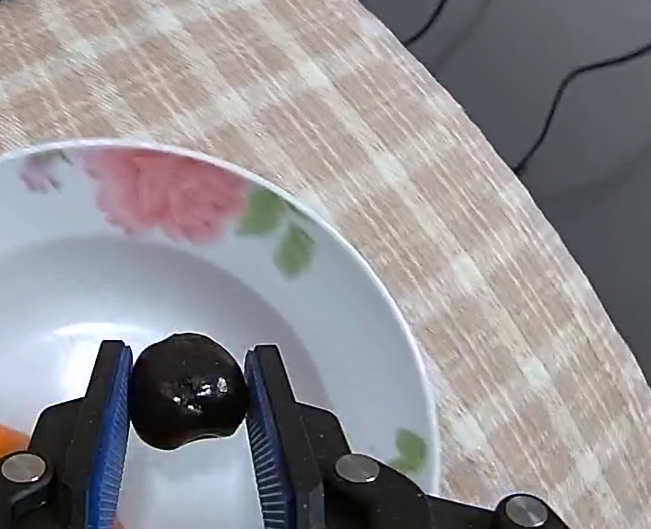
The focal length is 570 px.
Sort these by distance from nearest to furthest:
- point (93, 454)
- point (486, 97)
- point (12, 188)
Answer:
point (93, 454) < point (12, 188) < point (486, 97)

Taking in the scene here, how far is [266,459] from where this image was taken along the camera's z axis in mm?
95

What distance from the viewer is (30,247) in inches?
5.83

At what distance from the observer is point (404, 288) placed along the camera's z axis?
0.665 ft

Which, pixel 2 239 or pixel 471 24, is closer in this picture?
pixel 2 239

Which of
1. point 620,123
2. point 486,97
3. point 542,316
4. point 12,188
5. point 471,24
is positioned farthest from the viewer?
point 486,97

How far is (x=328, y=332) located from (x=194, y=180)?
5.8 centimetres

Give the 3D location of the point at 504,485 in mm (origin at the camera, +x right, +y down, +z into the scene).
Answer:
(69, 80, 191)

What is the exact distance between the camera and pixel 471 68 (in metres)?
0.435

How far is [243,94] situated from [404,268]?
0.292ft

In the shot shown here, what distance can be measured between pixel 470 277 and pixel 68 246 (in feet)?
0.471

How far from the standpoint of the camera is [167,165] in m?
0.155

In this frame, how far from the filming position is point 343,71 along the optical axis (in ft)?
0.746

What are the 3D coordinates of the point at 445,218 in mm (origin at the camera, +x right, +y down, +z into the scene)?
(47, -17, 218)

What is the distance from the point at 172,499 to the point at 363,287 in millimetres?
82

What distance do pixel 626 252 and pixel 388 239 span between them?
0.964 ft

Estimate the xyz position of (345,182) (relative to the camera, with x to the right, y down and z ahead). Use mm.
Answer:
(8, -30, 210)

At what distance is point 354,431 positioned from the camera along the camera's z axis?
0.514 ft

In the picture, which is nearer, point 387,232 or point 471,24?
point 387,232

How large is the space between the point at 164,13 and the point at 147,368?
6.43 inches

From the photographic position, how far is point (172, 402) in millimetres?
108

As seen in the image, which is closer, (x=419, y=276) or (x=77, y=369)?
(x=77, y=369)

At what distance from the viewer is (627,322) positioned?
1.420ft
